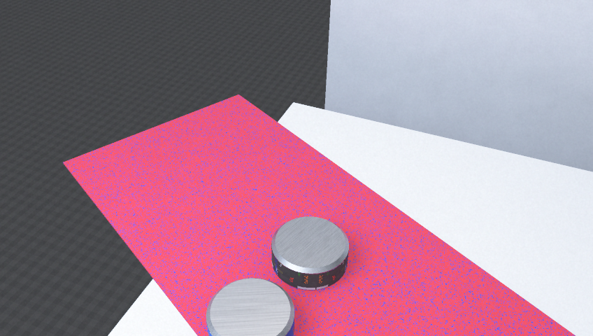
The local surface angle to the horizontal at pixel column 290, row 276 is 90 degrees.
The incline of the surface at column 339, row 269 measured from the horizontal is 90 degrees.
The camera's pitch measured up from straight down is 51 degrees.
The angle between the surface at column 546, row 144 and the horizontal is 90 degrees.
